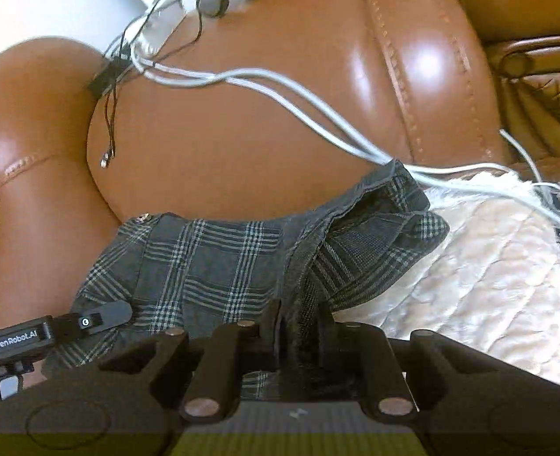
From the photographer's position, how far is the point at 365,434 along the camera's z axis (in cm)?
4.9

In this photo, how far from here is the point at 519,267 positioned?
0.655 feet

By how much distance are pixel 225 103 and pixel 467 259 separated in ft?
1.02

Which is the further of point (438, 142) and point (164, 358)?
point (438, 142)

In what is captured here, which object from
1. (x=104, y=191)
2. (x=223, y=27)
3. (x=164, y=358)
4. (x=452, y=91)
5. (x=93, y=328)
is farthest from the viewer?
(x=104, y=191)

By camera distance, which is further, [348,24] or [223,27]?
[223,27]

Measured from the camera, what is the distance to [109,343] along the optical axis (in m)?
0.23

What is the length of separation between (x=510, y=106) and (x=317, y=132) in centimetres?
36.0

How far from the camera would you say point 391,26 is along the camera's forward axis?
0.29 m

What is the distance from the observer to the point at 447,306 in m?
0.22

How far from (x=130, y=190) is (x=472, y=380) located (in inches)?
19.90

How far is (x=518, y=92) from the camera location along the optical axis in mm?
381

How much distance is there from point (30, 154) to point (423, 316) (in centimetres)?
60.8

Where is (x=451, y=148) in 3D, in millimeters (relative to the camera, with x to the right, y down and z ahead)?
(179, -86, 303)

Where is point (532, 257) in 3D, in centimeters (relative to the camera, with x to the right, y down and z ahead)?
(19.9, 2.1, 20.2)

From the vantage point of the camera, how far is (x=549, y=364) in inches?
6.17

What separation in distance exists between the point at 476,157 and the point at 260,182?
0.808 feet

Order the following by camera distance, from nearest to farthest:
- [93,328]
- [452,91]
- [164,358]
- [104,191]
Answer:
[164,358]
[93,328]
[452,91]
[104,191]

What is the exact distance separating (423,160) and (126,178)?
42.0 centimetres

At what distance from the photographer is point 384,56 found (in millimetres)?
297

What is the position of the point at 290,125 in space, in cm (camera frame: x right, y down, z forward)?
(1.0, -11.2, 34.5)

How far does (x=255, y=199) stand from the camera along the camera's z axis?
1.274ft

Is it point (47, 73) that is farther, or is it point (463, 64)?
point (47, 73)
